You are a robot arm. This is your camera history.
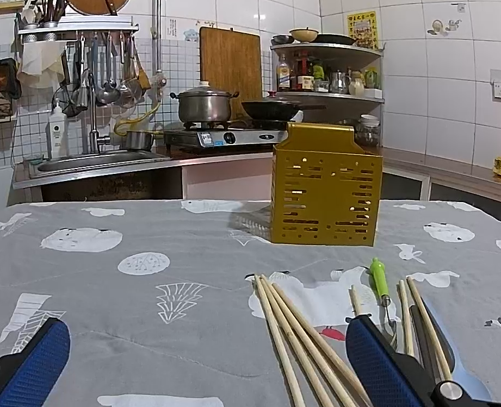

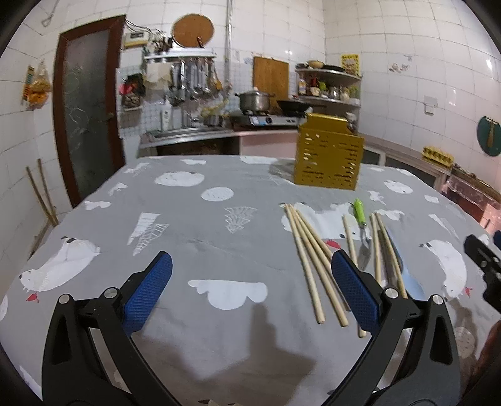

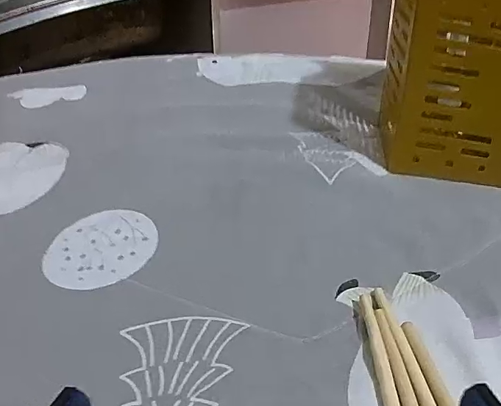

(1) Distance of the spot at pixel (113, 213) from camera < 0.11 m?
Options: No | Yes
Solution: No
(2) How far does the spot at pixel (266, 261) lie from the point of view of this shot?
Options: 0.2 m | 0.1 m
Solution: 0.2 m
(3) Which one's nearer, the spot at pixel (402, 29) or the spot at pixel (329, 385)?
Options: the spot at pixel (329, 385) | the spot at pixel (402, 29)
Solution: the spot at pixel (329, 385)
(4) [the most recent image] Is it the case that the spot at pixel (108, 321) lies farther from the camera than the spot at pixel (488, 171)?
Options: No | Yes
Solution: No
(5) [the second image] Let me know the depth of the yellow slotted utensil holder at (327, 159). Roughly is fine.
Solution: 0.4 m
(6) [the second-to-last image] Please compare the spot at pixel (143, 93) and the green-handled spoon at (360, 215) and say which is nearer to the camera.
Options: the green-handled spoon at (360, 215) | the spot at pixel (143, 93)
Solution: the green-handled spoon at (360, 215)
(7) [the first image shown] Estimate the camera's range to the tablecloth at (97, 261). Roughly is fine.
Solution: 0.4 m
